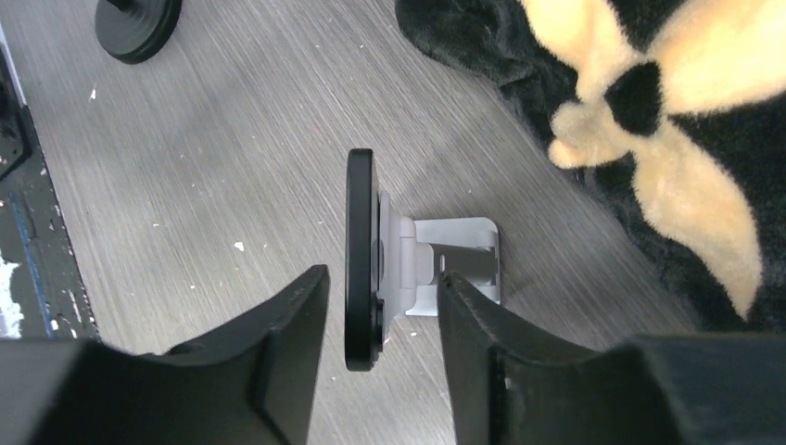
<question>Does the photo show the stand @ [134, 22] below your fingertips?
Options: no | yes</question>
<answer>no</answer>
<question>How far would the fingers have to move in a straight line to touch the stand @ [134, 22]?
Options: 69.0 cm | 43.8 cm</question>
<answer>43.8 cm</answer>
